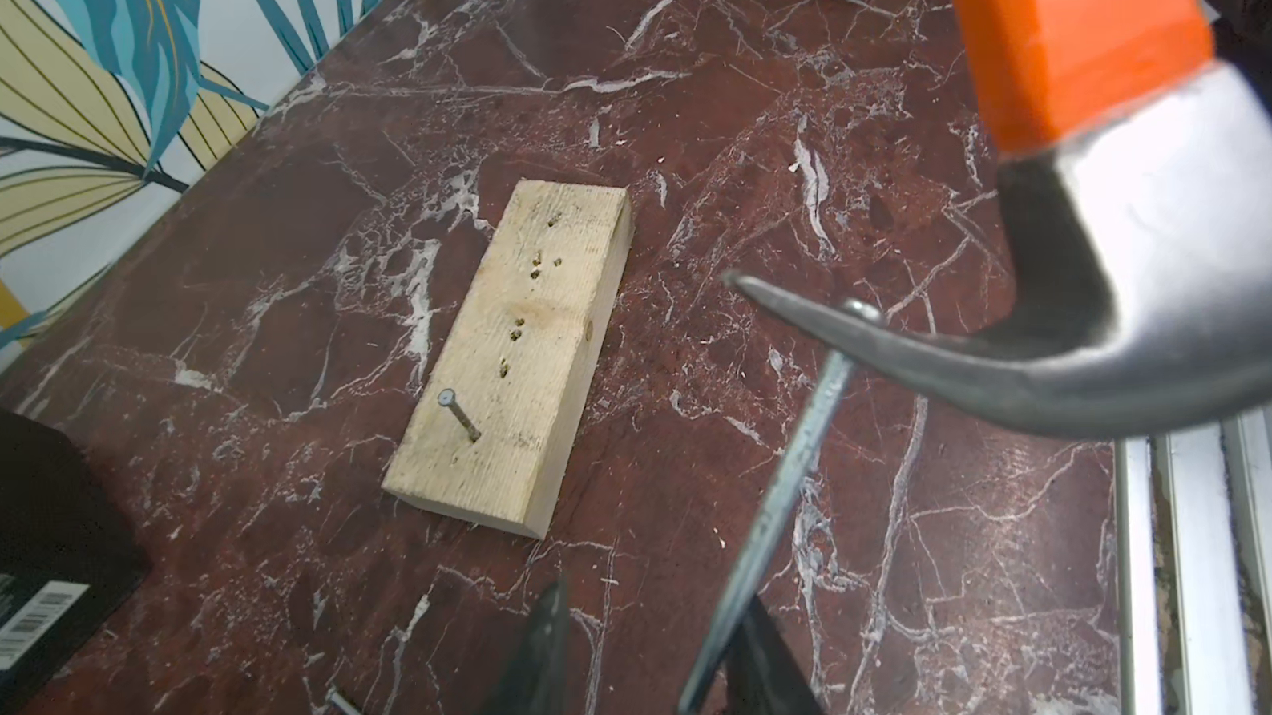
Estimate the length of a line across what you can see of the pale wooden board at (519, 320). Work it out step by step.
True span: about 20.1 cm
Opposite edges: (461, 518), (560, 183)
Apparent span = sqrt((560 - 461)^2 + (518 - 183)^2) = 349 px
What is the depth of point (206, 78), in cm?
51.8
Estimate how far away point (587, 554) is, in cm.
28.0
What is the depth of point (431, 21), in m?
0.581
